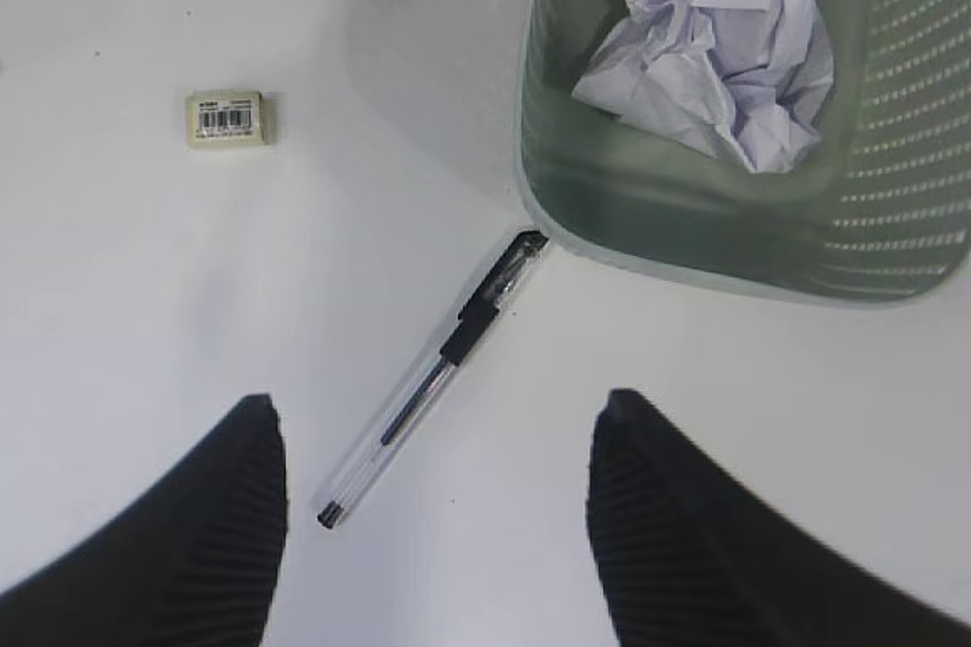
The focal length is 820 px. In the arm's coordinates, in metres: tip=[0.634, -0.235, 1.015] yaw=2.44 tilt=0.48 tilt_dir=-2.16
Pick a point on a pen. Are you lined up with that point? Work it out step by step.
Pen: at (478, 316)
Spot straight below the gripper: (452, 330)
Offset right in the image ≈ 0.011 m
Offset up in the image ≈ 0.005 m
Image right, in the arm's axes = (cos(yaw), sin(yaw)) = (cos(2.44), sin(2.44)) = (-0.764, 0.645)
Image up, in the arm's axes = (-sin(yaw), cos(yaw)) = (-0.645, -0.764)
Move = offset right * image right + offset up * image up = 0.011 * (-0.764, 0.645) + 0.005 * (-0.645, -0.764) = (-0.012, 0.003) m
Target = tip + move = (0.634, -0.235) + (-0.012, 0.003) = (0.622, -0.232) m
Distance to move = sqrt((-0.012)^2 + 0.003^2) = 0.012 m
Lined up (within 0.02 m)? 0.012 < 0.02, so yes
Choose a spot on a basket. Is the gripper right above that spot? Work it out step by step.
Basket: at (687, 234)
Spot straight below the gripper: (452, 330)
Offset right in the image ≈ 0.101 m
Offset up in the image ≈ 0.041 m
Image right, in the arm's axes = (cos(yaw), sin(yaw)) = (cos(2.44), sin(2.44)) = (-0.764, 0.645)
Image up, in the arm's axes = (-sin(yaw), cos(yaw)) = (-0.645, -0.764)
Move = offset right * image right + offset up * image up = 0.101 * (-0.764, 0.645) + 0.041 * (-0.645, -0.764) = (-0.104, 0.034) m
Target = tip + move = (0.634, -0.235) + (-0.104, 0.034) = (0.530, -0.201) m
Distance to move = sqrt((-0.104)^2 + 0.034^2) = 0.109 m
Lined up (within 0.02 m)? 0.109 >= 0.02, so no
